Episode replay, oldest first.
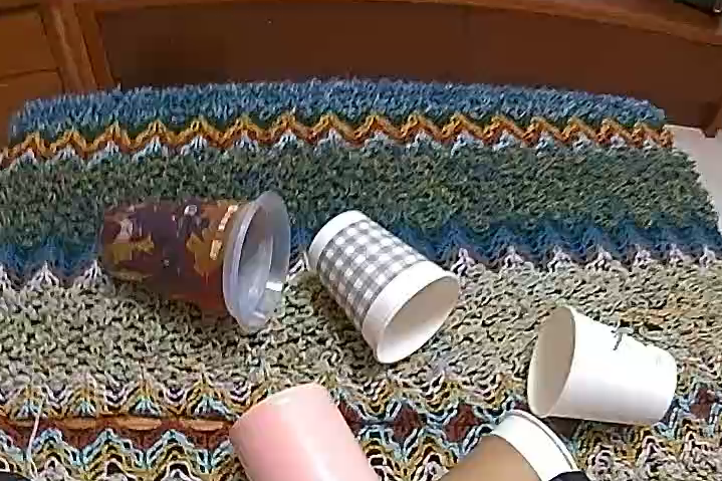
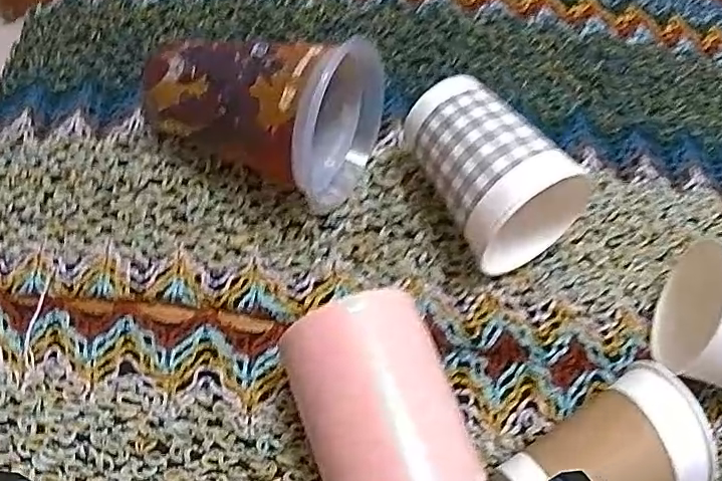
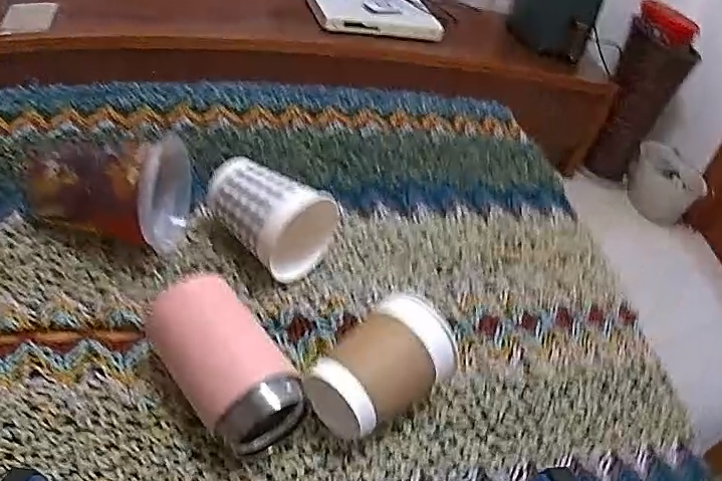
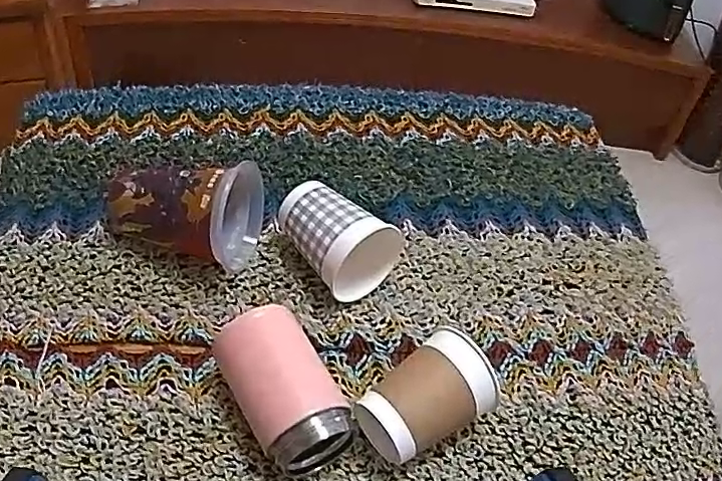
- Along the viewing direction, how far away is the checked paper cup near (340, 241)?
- 44 cm
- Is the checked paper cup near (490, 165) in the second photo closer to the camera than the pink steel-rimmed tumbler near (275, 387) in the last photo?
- Yes
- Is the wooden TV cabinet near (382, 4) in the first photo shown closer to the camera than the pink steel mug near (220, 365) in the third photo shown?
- No
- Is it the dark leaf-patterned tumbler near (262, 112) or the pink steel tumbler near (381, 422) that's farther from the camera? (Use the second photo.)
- The dark leaf-patterned tumbler
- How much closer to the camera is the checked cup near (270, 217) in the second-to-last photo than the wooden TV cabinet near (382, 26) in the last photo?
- 88 cm
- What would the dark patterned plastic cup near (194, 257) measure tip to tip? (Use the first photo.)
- 13 cm
